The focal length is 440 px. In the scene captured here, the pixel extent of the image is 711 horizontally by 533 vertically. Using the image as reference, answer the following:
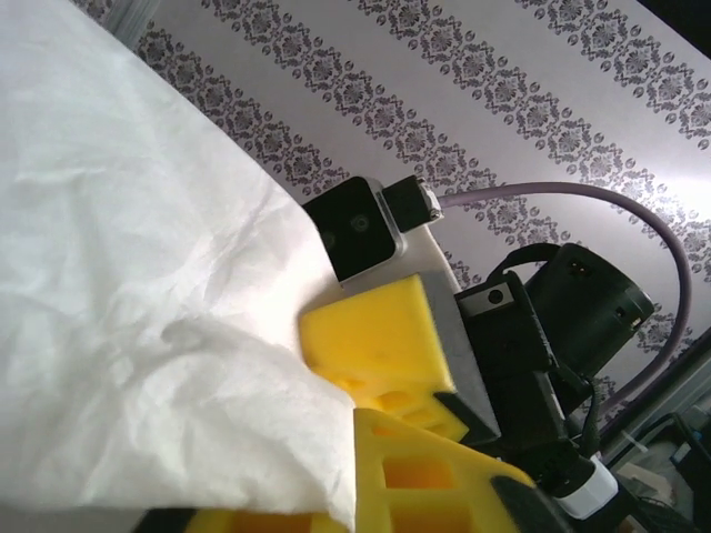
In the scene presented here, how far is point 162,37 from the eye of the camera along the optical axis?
0.68 metres

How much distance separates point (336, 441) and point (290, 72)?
2.266 ft

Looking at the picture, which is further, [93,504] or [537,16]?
[537,16]

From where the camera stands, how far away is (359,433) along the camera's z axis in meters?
0.08

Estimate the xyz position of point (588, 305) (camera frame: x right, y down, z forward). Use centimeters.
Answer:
(12.1, 1.8, 21.8)

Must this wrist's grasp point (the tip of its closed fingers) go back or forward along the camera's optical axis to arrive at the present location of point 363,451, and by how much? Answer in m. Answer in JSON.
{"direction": "back", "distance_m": 0.022}

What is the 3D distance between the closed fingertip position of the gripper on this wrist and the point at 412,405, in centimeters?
2.8

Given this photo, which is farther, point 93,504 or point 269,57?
point 269,57

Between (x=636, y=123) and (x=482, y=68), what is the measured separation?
0.24 meters

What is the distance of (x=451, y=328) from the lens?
133 millimetres

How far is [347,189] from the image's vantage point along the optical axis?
0.666 feet

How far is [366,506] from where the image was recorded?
58mm

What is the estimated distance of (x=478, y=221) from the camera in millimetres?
678

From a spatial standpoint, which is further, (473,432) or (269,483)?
(473,432)

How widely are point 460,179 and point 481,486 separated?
646 millimetres

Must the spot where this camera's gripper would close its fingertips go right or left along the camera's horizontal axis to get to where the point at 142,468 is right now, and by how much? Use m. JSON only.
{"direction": "left", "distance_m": 0.027}

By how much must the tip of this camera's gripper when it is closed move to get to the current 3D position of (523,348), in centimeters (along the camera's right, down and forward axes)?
(6.5, -0.5, 6.8)

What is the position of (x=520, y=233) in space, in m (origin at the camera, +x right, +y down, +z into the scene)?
(0.267, -0.057, 0.676)

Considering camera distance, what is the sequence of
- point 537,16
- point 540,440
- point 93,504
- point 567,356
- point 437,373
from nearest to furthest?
point 93,504
point 437,373
point 540,440
point 567,356
point 537,16

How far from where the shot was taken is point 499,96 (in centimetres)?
64.5

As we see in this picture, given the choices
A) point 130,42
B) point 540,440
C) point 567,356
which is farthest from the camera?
point 130,42

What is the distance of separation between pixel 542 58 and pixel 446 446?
27.92 inches

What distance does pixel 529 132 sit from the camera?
649mm

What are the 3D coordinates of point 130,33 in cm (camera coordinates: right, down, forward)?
(-34.1, -37.1, 67.8)

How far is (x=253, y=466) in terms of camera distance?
6.0 cm

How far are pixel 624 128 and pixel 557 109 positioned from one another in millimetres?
103
